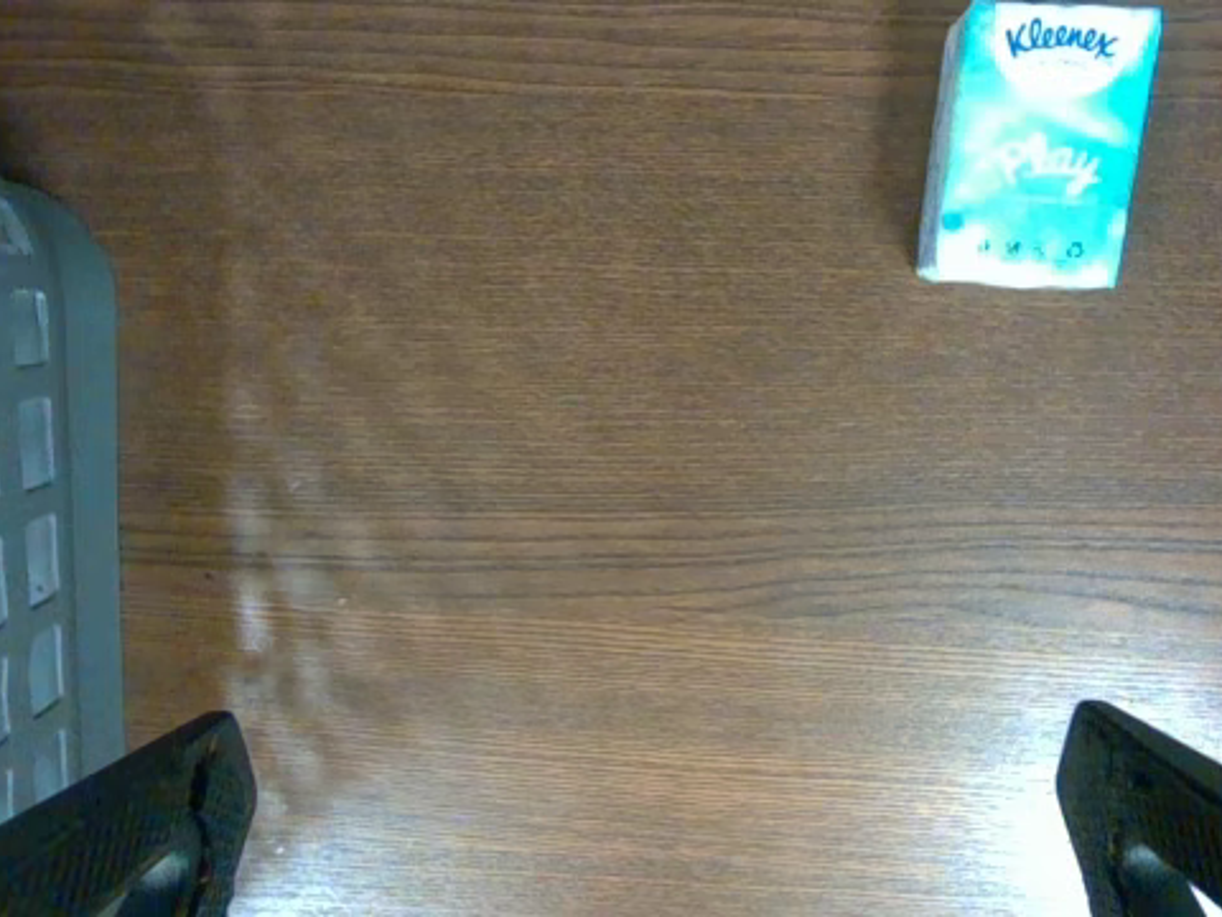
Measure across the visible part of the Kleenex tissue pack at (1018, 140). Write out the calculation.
Real size ≈ 5.5 cm
Opposite edges: (934, 129), (1136, 157)
Size in the image = sqrt((1136 - 934)^2 + (157 - 129)^2) = 204 px
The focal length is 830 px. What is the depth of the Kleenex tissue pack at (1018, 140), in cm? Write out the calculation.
Depth = focal length * real size / size in the image = 830 * 5.5 / 204 = 22.4 cm
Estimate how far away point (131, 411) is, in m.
0.296
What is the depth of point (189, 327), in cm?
28.9
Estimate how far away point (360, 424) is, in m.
0.290
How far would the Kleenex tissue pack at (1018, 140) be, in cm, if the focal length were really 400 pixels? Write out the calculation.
Depth = focal length * real size / size in the image = 400 * 5.5 / 204 = 10.8 cm
